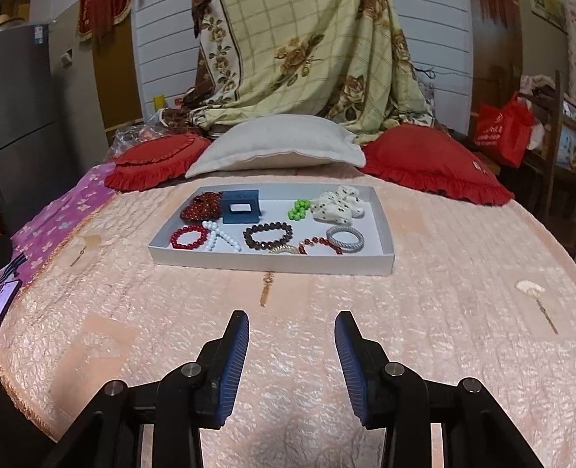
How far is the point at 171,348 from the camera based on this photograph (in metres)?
0.240

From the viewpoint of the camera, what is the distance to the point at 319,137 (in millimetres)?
569

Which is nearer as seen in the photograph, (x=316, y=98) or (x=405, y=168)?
(x=405, y=168)

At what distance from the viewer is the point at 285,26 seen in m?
0.876

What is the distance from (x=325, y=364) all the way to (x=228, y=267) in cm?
18.3

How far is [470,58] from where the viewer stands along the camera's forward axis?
34.36 inches

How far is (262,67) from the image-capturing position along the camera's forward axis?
98.9 cm

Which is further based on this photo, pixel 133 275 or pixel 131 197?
pixel 131 197

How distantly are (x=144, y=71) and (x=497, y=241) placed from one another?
1.680 m

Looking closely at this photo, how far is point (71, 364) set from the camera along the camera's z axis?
0.208 metres

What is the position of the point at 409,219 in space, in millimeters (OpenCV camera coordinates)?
(209, -28, 427)

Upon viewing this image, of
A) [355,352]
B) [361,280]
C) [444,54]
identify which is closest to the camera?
[355,352]

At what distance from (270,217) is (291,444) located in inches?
13.66

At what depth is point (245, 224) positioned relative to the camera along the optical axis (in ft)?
1.430

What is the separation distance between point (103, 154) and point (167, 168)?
1293 millimetres

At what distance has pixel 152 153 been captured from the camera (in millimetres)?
652

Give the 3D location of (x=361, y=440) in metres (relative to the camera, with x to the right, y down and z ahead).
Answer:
(0.059, 0.161, 0.157)

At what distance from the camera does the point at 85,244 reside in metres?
0.429

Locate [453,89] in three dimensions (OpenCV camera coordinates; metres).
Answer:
(0.819, -0.738, 1.000)

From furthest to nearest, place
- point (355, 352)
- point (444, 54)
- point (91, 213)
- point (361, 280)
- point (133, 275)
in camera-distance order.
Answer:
point (444, 54) > point (91, 213) > point (133, 275) > point (361, 280) > point (355, 352)

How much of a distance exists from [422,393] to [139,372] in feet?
0.861

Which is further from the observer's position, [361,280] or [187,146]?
[187,146]

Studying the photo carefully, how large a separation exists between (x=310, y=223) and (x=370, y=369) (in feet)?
1.171
